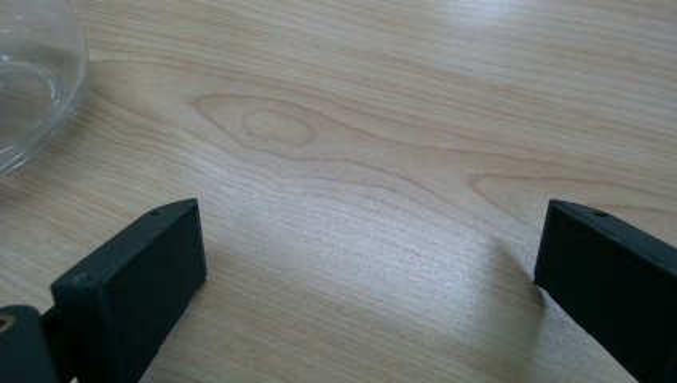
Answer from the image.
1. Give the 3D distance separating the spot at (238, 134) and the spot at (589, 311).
11 centimetres
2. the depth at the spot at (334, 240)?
10 centimetres
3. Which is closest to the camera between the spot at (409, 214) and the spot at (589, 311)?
The spot at (589, 311)
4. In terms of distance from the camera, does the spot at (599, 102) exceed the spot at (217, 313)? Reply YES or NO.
YES
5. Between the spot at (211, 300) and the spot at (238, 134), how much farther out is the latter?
2 centimetres
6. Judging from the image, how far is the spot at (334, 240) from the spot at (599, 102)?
11 centimetres
